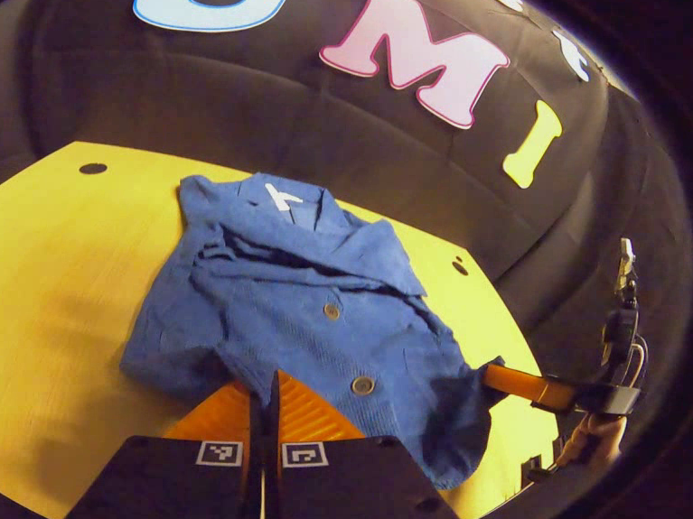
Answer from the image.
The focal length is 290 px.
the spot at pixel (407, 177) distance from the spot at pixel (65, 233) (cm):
66
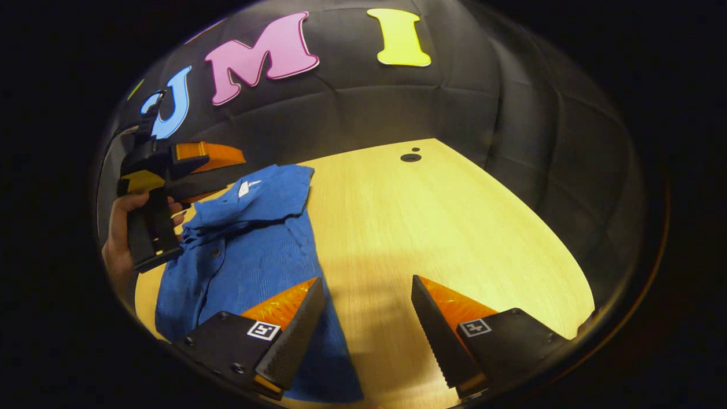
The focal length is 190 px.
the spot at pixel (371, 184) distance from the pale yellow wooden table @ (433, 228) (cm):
18
